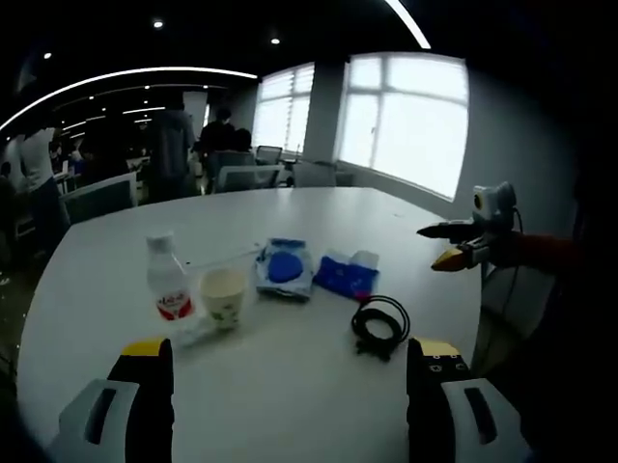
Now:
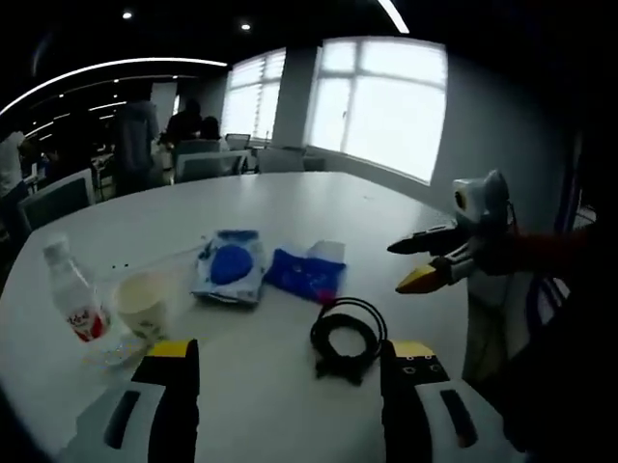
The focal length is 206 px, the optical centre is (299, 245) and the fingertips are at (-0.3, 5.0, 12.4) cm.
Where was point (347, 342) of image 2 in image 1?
[379, 329]
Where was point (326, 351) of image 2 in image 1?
[364, 335]
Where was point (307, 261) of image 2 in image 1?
[348, 267]
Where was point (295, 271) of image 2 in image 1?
[338, 274]
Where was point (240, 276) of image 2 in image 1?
[295, 276]
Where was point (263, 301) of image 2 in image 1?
[313, 297]
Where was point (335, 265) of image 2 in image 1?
[370, 271]
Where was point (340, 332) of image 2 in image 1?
[374, 322]
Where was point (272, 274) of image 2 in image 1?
[320, 276]
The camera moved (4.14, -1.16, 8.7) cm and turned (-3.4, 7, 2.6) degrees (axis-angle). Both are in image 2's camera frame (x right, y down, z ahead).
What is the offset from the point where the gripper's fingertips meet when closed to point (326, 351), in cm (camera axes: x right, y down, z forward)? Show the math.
Match in image 1: (364, 335)
Lens distortion: small
Without the rotation = (364, 335) rotated by (3.4, -7, -2.6) degrees = (340, 316)
Disparity in y = 316 - 351 = -35 px
Pixels from centre = 316 - 245 = 71 px
Depth = (focal length * move down - pixels from centre * move ahead) / disparity = (206 * (-1.16) - 71 * 8.7) / (-35) = (-238.96 - 617.7) / (-35) = -856.66 / (-35) = 24.5 cm
Right of the camera ~ 3.6 cm
Down from the camera ~ 14.1 cm
From the fingertips = (right, down, depth) - fingertips = (3.6, 14.1, 24.5) - (-0.3, 5.0, 12.4) = (3.9, 9.1, 12.1) cm
Would closing now pinch that exact spot? no
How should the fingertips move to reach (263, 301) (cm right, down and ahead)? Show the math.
Match in image 1: (313, 297)
Lens distortion: too large to triangulate
Estimated depth ~ 31.9 cm
Right of the camera ~ -5.8 cm
Down from the camera ~ 9.1 cm
From the fingertips = (right, down, depth) - fingertips = (-5.8, 9.1, 31.9) - (-0.3, 5.0, 12.4) = (-5.5, 4.1, 19.5) cm
Would closing now pinch that exact spot? no
